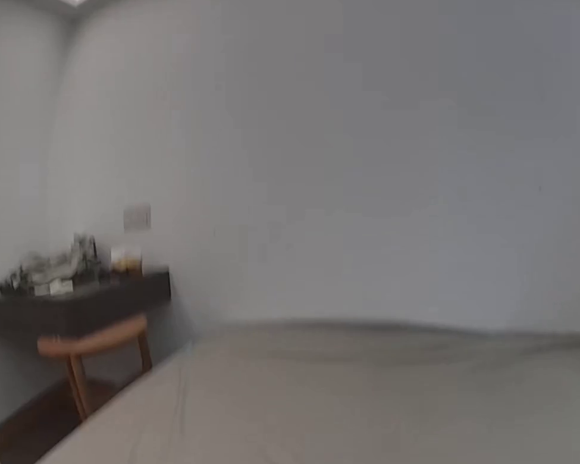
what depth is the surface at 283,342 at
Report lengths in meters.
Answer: About 1.212 m
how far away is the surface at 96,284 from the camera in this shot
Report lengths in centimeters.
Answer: About 128.5 cm
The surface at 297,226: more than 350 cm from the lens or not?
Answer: No
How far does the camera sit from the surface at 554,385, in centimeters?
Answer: About 68.4 cm
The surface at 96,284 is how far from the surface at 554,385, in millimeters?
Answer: About 1691 mm
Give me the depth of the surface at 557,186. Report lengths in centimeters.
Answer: About 111.7 cm
